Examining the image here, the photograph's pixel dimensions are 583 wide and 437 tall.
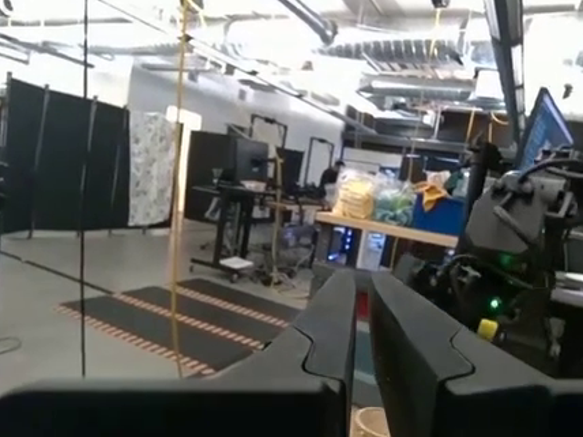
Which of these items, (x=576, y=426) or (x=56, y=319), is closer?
(x=576, y=426)

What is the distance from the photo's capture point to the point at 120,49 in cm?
559.5

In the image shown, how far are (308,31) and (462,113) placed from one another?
6.707 feet

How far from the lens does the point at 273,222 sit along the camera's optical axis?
520.3 centimetres

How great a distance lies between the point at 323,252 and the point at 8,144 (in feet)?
12.764

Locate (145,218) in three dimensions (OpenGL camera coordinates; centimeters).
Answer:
(-201.6, -0.2, -624.5)

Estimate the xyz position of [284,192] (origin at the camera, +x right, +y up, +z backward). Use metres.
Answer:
(-0.077, 0.290, -5.003)

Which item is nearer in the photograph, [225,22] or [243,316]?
[243,316]

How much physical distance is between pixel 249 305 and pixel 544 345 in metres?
3.160

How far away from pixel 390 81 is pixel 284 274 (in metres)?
2.586

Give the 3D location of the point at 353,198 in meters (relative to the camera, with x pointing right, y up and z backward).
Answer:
(0.351, 0.114, -2.473)

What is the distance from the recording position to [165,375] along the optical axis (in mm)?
2420

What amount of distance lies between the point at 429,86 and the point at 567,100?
1.472 metres

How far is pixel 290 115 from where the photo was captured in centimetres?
569.4

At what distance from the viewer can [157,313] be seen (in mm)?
3294

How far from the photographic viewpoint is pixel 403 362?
0.075m

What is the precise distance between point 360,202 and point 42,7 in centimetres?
513.0

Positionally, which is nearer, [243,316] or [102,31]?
[243,316]

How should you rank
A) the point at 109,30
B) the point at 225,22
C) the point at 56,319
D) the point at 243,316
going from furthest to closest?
the point at 109,30, the point at 225,22, the point at 243,316, the point at 56,319

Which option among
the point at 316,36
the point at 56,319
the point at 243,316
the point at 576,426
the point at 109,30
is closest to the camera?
the point at 576,426

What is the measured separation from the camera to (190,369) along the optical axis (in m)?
2.510

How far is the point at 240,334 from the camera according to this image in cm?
308.8

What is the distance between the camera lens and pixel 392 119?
5.402 metres
